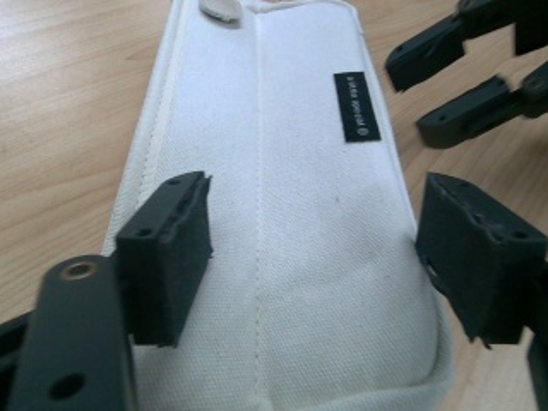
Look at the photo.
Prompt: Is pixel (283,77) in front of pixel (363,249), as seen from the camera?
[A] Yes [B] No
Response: [B] No

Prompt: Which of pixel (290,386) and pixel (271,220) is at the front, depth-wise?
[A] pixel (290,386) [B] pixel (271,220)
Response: [A] pixel (290,386)

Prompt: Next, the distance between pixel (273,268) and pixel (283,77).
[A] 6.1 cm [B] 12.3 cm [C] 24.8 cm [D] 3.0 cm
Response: [B] 12.3 cm

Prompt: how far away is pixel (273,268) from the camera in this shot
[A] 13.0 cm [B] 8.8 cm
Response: [A] 13.0 cm

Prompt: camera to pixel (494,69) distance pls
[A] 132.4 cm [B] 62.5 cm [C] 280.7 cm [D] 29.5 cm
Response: [D] 29.5 cm

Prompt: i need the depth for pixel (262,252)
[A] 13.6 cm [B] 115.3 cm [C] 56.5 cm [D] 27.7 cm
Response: [A] 13.6 cm

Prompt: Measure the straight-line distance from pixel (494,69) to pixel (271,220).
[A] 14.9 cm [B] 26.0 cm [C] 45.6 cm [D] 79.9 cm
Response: [B] 26.0 cm

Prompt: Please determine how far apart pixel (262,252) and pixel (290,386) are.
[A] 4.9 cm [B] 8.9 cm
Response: [A] 4.9 cm

